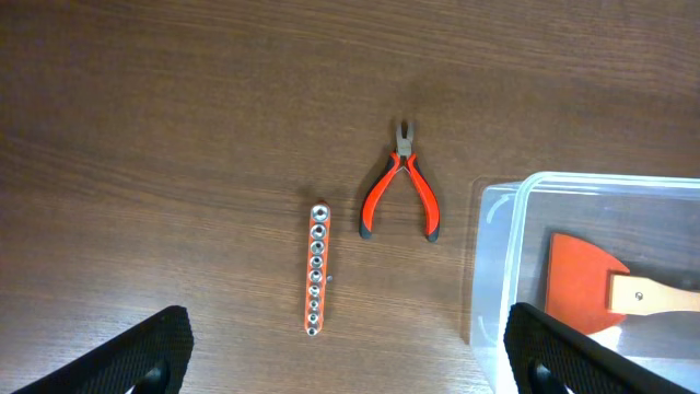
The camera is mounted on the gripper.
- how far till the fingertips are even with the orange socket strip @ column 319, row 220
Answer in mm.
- 203 mm.
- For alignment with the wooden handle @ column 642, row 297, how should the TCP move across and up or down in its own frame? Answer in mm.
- Right: 266 mm, then down: 150 mm.
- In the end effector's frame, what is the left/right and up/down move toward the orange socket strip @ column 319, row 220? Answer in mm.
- Left: 27 mm, then down: 85 mm.
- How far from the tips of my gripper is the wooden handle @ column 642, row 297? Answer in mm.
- 353 mm.
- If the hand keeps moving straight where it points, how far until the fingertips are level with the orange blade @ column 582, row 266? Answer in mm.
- 196 mm.
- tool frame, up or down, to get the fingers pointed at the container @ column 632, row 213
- Down.
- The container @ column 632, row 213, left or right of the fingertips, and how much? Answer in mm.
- Right: 271 mm.
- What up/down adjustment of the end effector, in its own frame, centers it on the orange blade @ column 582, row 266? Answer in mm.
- Down: 130 mm.
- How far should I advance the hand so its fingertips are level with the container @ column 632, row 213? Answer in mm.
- 226 mm.
